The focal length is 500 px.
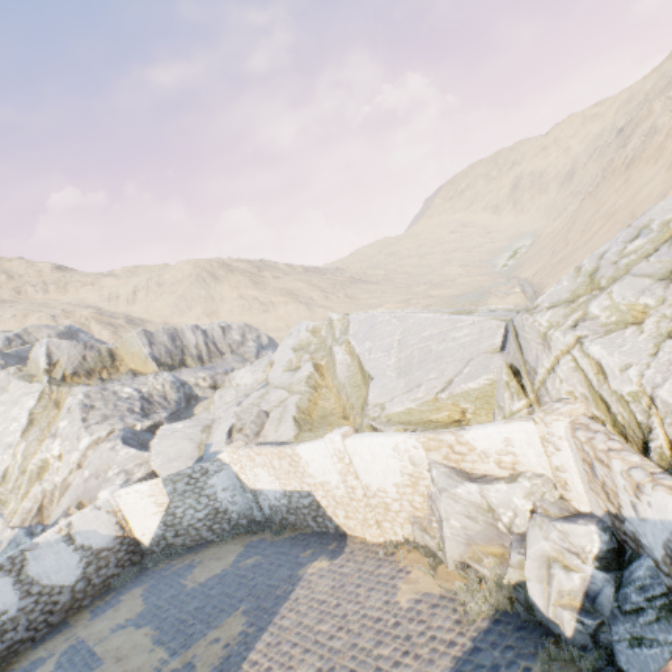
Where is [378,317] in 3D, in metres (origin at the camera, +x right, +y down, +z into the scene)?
(1.92, -0.71, 22.11)

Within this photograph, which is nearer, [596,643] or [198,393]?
[596,643]

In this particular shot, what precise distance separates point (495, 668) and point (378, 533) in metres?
5.94

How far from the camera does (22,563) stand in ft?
55.3

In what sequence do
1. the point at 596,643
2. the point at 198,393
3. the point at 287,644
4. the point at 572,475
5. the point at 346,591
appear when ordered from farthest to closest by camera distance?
1. the point at 198,393
2. the point at 346,591
3. the point at 287,644
4. the point at 572,475
5. the point at 596,643

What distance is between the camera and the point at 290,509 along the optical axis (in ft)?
54.1

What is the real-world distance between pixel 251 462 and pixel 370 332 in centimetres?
745

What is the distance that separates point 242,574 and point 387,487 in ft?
19.5

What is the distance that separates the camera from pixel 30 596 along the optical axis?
54.7 ft

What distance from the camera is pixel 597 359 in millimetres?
8535

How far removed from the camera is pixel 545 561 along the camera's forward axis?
24.5 ft

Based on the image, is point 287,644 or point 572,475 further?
point 287,644

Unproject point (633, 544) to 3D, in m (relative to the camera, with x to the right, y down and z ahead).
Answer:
(4.15, 2.91, 6.40)

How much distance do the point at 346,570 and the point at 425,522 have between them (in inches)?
101

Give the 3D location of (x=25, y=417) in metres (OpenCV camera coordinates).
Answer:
(-21.45, 5.91, 36.19)

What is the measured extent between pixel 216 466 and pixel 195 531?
9.88ft

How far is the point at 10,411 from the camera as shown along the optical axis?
3681 centimetres

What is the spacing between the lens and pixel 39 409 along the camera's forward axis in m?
36.6

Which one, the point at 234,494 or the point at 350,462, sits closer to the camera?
the point at 350,462

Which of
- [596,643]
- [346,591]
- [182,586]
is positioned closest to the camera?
[596,643]

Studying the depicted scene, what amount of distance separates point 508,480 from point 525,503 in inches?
22.0

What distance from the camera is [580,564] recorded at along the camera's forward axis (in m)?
7.00

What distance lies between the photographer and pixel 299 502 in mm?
15841
